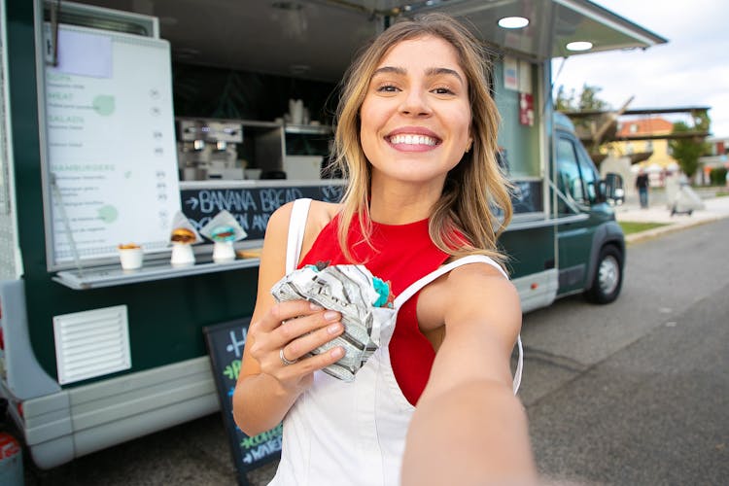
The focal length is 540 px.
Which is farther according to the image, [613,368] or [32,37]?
[613,368]

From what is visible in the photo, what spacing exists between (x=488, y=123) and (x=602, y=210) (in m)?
5.92

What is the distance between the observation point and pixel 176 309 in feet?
10.3

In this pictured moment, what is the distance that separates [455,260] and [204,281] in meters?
2.39

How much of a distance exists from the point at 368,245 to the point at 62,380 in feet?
7.16

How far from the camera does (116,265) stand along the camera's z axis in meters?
3.00

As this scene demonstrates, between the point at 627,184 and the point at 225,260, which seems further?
the point at 627,184

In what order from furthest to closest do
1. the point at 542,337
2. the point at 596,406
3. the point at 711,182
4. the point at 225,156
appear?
the point at 711,182 > the point at 225,156 > the point at 542,337 > the point at 596,406

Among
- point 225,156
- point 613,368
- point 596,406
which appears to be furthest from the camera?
point 225,156

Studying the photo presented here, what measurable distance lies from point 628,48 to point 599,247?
8.31ft

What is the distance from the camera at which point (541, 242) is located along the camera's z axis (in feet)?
18.2

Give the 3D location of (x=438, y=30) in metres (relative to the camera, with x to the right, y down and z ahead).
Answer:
(0.19, -0.53, 1.34)

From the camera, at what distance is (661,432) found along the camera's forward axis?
3541 mm

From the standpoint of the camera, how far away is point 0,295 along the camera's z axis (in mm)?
2576

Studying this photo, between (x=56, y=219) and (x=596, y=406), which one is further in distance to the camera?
(x=596, y=406)

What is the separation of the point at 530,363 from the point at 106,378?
3577mm

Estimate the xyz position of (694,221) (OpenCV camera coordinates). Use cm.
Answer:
(1080, -72, 1758)

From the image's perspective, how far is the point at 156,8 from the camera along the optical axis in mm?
4473

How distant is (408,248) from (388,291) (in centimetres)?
30

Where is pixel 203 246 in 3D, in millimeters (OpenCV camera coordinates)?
(-1036, 22, 3461)

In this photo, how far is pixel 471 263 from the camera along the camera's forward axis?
1.16 meters

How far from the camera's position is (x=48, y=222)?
2703 millimetres

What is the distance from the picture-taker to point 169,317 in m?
3.10
